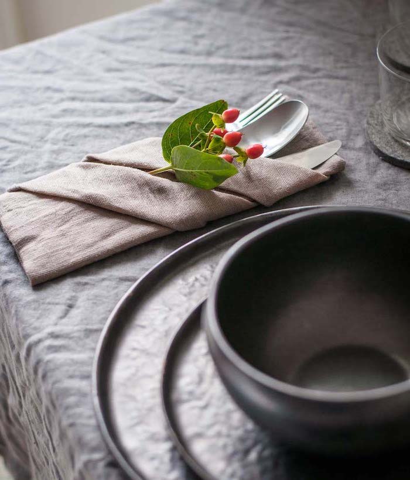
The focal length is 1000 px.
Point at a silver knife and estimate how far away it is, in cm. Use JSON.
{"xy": [313, 155], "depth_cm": 83.3}
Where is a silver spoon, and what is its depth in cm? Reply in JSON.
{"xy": [276, 126], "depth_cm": 86.2}
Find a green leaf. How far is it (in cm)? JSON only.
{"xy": [200, 167], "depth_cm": 77.4}
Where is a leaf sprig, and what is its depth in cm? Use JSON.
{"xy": [203, 147], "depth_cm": 80.8}
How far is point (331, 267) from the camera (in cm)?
68.3
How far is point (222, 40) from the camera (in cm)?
104.7
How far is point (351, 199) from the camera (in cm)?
79.9
